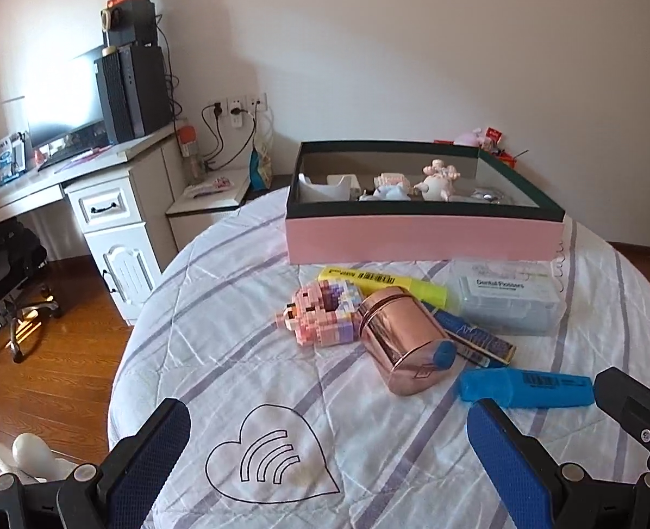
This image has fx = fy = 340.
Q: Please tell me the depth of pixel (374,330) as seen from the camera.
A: Close to 19.2 centimetres.
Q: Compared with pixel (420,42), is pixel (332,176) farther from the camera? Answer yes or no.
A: no
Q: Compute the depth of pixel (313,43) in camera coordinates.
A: Pixel (313,43) sits about 118.3 centimetres away.
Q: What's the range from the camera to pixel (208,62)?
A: Roughly 119.7 centimetres from the viewpoint.
